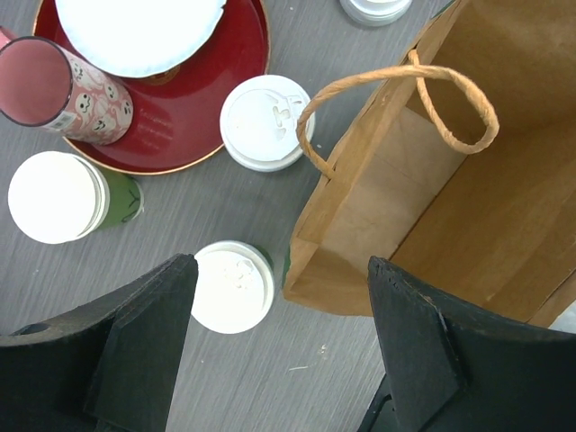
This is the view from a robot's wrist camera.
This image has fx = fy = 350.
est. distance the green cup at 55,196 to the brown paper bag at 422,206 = 39.4 cm
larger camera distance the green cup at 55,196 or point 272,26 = point 272,26
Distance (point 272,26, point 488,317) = 44.5 cm
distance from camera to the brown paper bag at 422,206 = 42.4 cm
